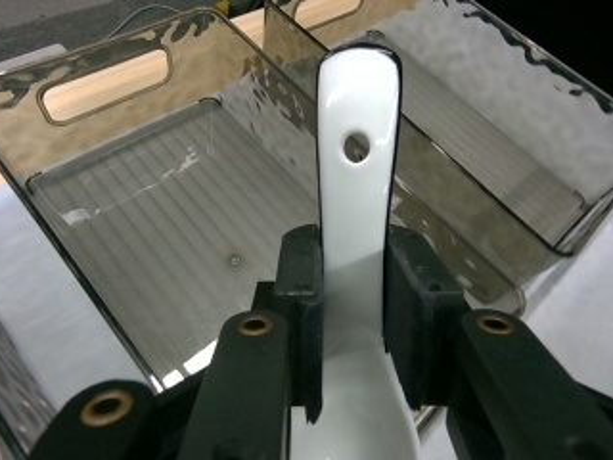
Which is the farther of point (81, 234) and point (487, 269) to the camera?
point (81, 234)

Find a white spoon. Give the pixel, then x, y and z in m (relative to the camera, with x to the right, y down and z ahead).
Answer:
(355,192), at (0.009, -0.007, 0.079)

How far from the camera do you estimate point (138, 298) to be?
0.793 ft

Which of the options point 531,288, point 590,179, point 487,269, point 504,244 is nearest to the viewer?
point 487,269

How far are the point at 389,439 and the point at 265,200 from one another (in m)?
0.221

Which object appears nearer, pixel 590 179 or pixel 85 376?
pixel 85 376

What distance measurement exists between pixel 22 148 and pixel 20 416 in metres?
0.165

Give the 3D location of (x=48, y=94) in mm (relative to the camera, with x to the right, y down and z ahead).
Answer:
(-147, -77, 240)

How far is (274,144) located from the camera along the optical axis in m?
0.299

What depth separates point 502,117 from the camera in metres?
0.358

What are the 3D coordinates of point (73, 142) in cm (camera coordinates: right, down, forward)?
(-15.2, -5.7, 27.5)

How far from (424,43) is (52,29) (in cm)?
118.6

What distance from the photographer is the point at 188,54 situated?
0.285 m

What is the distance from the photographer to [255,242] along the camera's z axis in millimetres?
272

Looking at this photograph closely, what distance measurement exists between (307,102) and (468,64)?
19.4 centimetres

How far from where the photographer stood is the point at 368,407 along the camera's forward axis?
8.3 cm

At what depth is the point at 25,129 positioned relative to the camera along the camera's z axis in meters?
0.245

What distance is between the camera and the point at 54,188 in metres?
0.268
